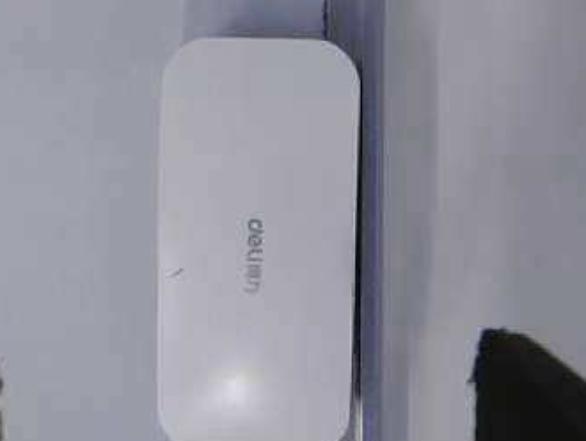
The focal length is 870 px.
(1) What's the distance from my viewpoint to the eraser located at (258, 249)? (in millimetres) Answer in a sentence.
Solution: Along the camera's viewing axis, the eraser located at (258, 249) is 266 mm out.
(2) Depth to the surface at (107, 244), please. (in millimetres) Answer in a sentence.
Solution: In this image, the depth of the surface at (107, 244) is roughly 299 mm.
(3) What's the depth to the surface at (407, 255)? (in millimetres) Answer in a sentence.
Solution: Seen from the camera, the surface at (407, 255) lies at a depth of 308 mm.
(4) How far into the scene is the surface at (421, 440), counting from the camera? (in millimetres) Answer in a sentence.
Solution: Along the camera's viewing axis, the surface at (421, 440) is 315 mm out.
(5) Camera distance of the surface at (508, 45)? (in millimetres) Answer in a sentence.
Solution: From the viewpoint of this photo, the surface at (508, 45) is 300 mm away.
